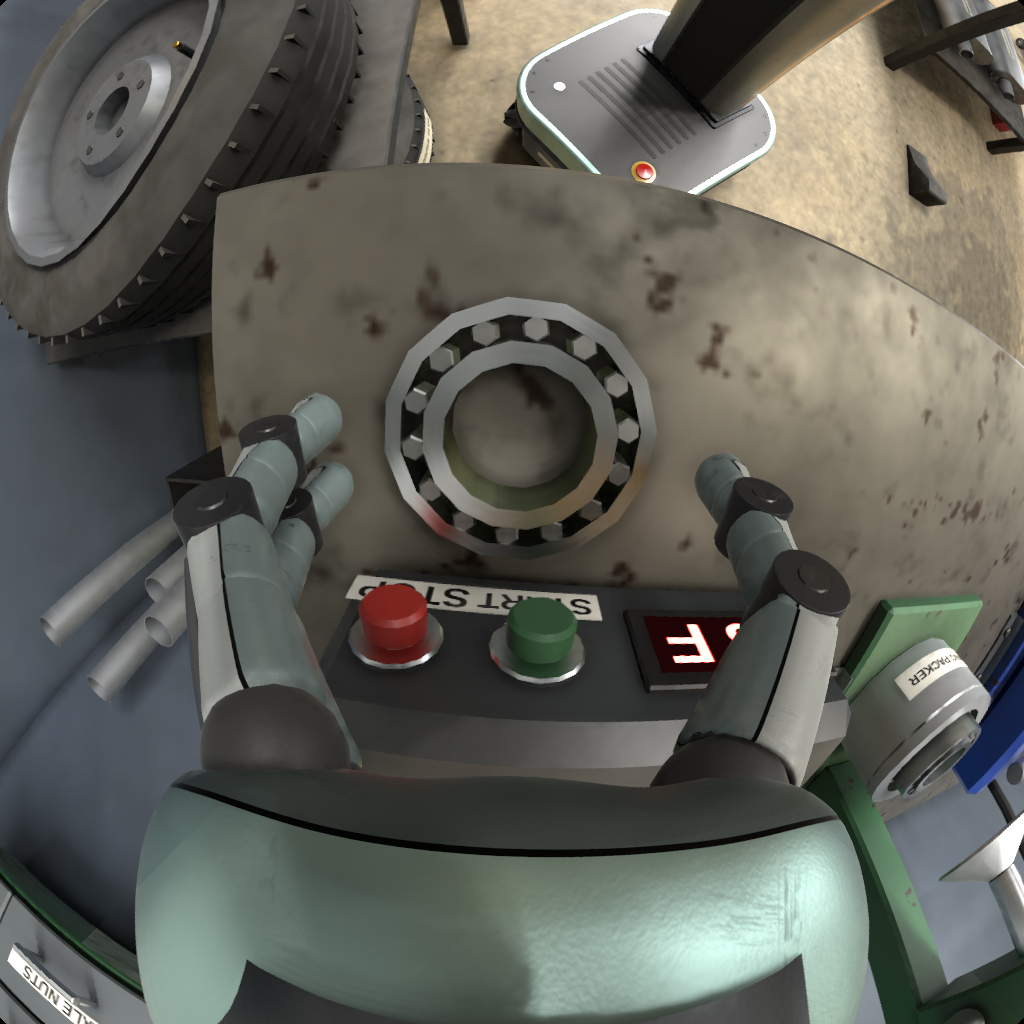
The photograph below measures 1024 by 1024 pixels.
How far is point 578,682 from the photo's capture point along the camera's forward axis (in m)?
0.13

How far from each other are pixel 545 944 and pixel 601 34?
3.471ft

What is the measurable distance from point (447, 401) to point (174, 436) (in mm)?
1228

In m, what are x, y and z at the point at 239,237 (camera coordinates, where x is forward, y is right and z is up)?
(0.124, -0.108, 0.109)

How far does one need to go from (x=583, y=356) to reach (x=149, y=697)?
966 mm

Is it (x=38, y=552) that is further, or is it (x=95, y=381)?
(x=95, y=381)

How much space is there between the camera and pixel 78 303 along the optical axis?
25.4 centimetres

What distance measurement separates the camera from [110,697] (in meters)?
0.47

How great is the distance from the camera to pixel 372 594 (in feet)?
0.43

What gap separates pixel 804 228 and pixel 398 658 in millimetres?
1326

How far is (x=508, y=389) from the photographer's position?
153mm

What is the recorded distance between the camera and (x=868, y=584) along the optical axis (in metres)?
0.19

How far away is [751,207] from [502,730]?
123.8 centimetres

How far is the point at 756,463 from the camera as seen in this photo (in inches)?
6.37

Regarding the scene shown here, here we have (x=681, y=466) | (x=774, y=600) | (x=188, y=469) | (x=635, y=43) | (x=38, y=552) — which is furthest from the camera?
(x=188, y=469)

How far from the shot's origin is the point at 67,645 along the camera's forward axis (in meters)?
0.55

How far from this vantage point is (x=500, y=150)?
77.0 centimetres

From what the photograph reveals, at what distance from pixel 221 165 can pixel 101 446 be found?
82.2 cm

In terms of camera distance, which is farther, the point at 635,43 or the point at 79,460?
the point at 79,460

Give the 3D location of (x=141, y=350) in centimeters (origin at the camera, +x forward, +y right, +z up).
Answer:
(74.2, -91.5, 39.9)

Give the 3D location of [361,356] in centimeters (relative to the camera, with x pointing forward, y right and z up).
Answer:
(14.7, -5.6, 5.8)

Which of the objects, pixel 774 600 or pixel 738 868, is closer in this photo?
pixel 738 868

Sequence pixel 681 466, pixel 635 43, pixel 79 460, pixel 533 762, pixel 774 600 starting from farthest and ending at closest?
pixel 79 460 → pixel 635 43 → pixel 681 466 → pixel 533 762 → pixel 774 600
